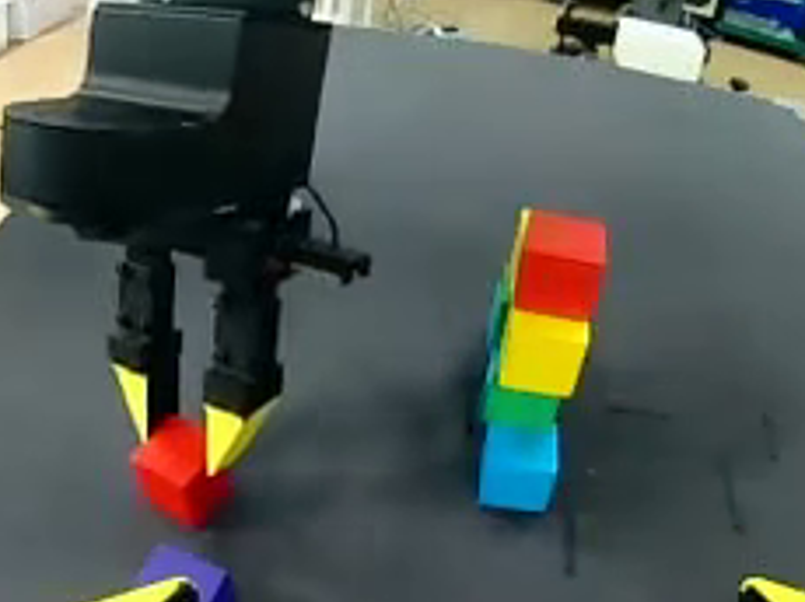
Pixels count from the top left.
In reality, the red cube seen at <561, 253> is 1.2 in wide.
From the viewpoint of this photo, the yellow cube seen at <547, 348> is 11.4 in away.
